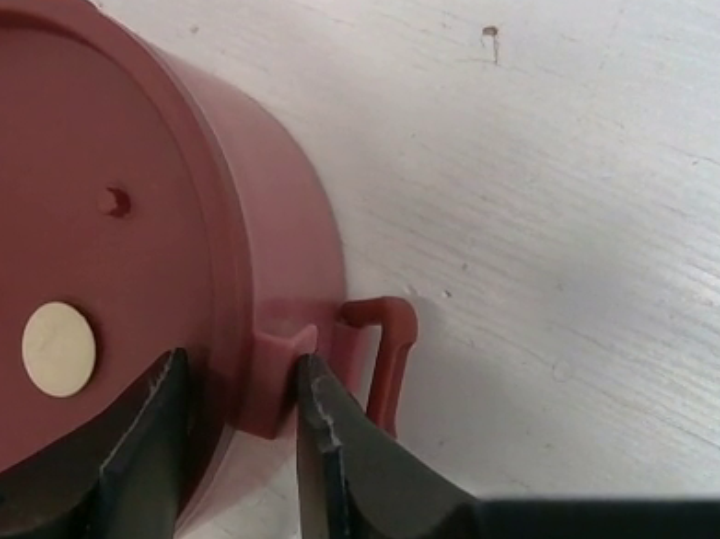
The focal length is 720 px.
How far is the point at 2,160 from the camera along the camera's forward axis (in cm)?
15.9

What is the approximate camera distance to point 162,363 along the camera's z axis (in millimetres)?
135

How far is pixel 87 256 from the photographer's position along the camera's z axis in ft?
0.50

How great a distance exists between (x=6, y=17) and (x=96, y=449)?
0.11m

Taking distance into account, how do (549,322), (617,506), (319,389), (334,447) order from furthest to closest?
(549,322), (319,389), (334,447), (617,506)

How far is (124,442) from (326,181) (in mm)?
123

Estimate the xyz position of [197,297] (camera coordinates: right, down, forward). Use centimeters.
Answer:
(-3.3, 0.6, 14.3)

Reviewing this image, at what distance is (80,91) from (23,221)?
0.107 ft

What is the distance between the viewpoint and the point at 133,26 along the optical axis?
0.22 metres

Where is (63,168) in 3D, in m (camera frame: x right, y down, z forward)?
(-0.066, -0.023, 0.154)

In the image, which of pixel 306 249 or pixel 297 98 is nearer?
pixel 306 249

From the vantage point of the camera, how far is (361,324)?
19.0 cm

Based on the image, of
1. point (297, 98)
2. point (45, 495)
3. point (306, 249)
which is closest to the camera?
point (45, 495)

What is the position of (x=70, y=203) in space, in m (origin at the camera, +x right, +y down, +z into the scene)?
(-0.064, -0.015, 0.153)

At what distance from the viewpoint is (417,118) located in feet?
0.65

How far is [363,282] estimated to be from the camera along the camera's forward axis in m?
0.20

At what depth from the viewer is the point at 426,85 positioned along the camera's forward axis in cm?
19.8

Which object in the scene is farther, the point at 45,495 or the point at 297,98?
the point at 297,98

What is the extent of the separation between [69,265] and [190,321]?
1.31 inches

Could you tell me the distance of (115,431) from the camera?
0.10 metres

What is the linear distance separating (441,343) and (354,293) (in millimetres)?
27

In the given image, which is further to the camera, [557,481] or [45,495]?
[557,481]

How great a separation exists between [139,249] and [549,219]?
0.10 meters
